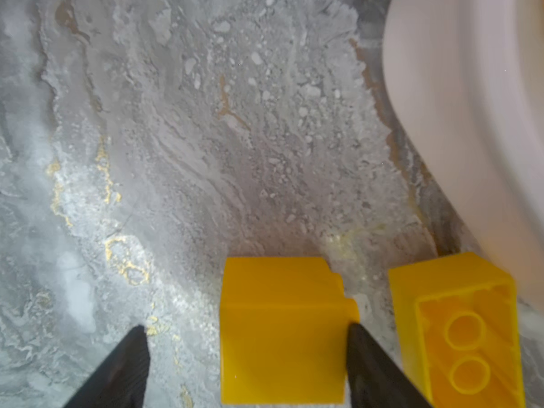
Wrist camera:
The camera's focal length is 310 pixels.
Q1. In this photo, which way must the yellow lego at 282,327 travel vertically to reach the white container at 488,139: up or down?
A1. up

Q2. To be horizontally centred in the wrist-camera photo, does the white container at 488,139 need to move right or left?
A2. left

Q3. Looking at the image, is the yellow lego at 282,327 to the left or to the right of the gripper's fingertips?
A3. right

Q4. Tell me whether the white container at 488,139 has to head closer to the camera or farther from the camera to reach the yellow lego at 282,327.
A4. farther

